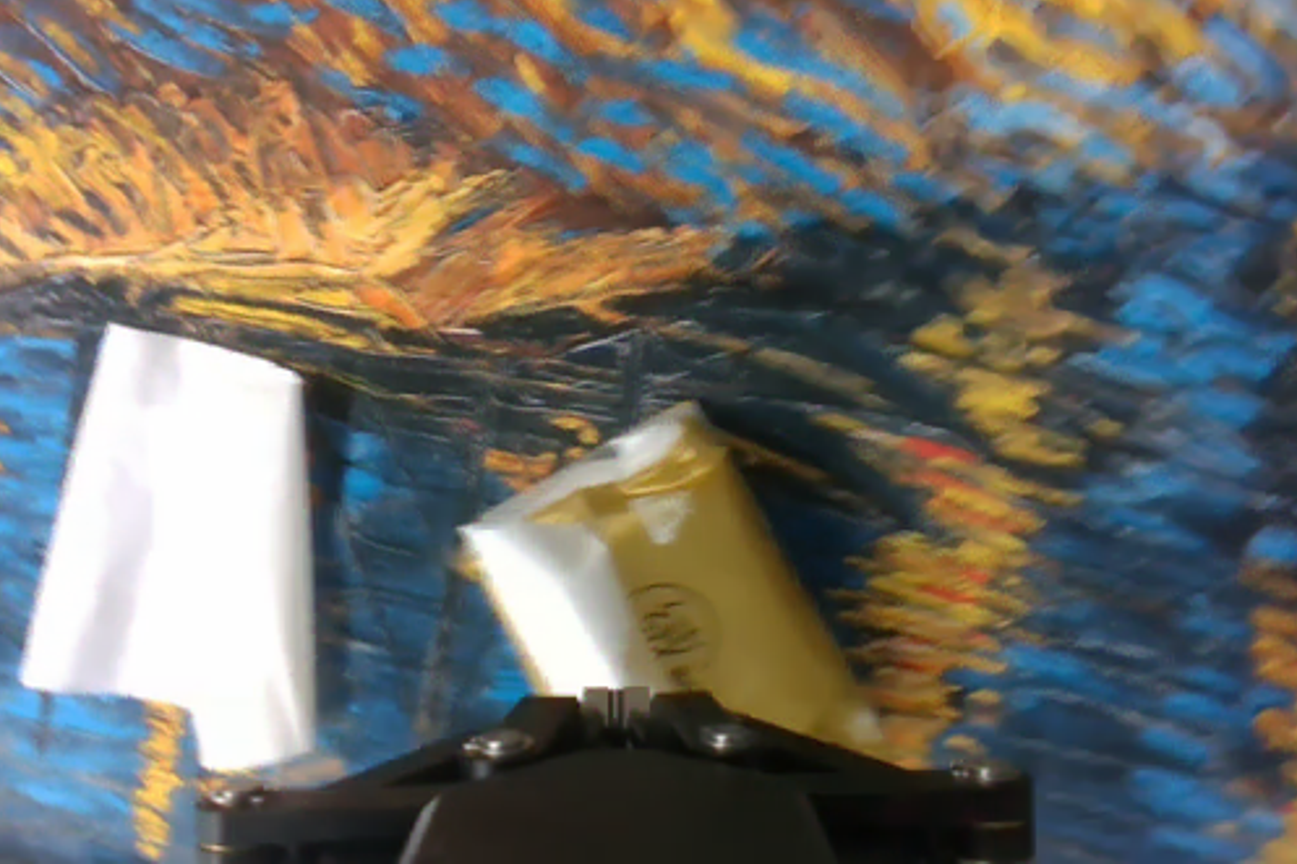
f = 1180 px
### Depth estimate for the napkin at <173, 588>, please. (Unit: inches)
Approx. 16.5 inches

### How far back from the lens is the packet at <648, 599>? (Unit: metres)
Approx. 0.351 metres

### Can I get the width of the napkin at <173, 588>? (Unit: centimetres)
Approx. 9.1 centimetres

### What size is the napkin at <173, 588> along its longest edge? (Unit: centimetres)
Approx. 12.8 centimetres

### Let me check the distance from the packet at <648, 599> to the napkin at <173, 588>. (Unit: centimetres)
Approx. 18.0 centimetres

